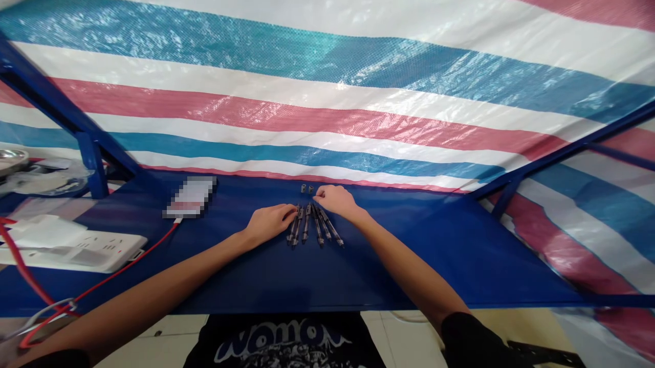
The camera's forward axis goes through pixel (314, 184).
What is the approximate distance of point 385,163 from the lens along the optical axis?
0.453 metres

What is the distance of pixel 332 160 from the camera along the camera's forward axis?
456 millimetres

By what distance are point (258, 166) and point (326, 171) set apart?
0.681 feet

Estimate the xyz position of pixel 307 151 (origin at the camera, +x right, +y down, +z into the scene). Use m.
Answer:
(-0.020, -0.120, 0.438)

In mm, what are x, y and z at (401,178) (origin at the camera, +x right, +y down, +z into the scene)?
(279, -27, 516)

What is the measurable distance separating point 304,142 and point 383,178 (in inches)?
11.44

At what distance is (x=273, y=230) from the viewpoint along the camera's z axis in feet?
1.050

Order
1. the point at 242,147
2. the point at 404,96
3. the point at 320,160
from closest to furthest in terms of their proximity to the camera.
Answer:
1. the point at 404,96
2. the point at 242,147
3. the point at 320,160

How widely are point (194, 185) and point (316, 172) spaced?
34.0 cm

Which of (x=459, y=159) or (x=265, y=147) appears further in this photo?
(x=459, y=159)

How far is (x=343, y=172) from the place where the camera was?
494 mm

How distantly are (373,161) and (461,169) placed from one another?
31.1cm

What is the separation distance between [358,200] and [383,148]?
11.39 inches

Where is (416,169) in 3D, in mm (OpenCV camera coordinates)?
(302, -57, 475)

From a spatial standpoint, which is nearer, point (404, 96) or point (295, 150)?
point (404, 96)

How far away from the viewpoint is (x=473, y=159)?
1.543 ft

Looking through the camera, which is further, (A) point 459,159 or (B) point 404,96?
(A) point 459,159

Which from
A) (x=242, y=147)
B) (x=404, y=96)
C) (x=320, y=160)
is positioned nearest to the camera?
(x=404, y=96)

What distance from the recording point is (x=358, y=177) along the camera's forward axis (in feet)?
1.679

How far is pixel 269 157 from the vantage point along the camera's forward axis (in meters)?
0.453

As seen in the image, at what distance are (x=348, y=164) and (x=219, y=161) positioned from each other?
373 millimetres

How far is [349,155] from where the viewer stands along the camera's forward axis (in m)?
0.446

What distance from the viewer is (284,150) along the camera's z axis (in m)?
0.430
